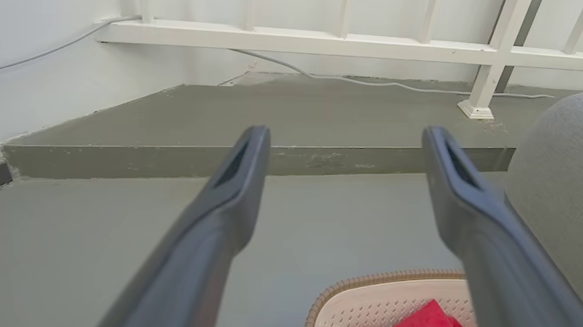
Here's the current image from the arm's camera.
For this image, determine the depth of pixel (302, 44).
Approx. 771 mm.
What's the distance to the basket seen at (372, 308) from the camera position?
Approx. 500 mm.
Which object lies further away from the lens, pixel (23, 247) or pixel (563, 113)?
Pixel (23, 247).
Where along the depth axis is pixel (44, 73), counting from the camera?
Approx. 687 mm.
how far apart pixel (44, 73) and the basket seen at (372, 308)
Approx. 658 mm.
